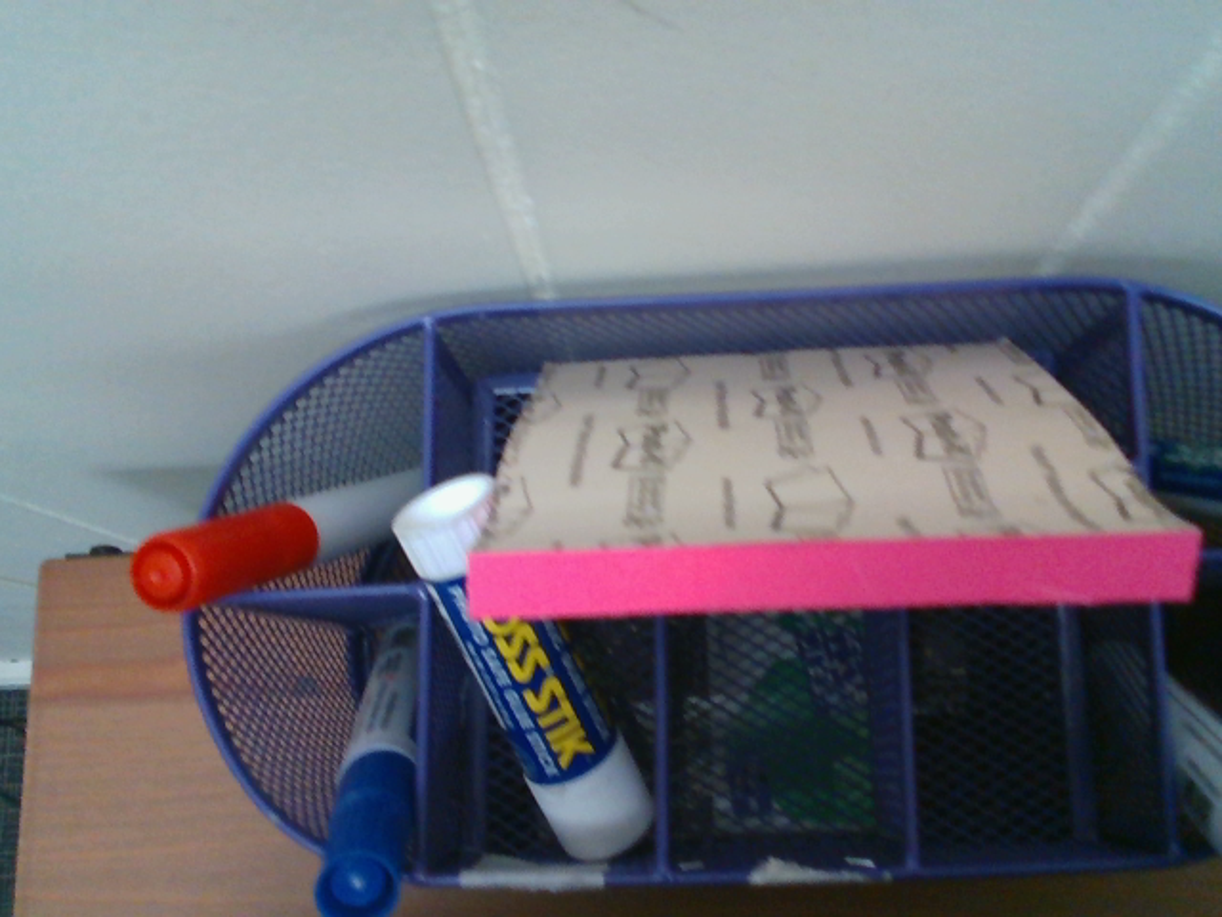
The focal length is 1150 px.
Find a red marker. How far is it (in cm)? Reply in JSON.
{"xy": [226, 556], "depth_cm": 20.1}
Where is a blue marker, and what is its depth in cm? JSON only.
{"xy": [373, 841], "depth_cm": 18.8}
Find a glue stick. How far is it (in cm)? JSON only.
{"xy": [531, 690], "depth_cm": 21.0}
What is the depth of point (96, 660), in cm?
32.2
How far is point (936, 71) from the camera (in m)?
0.155
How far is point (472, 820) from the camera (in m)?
0.230
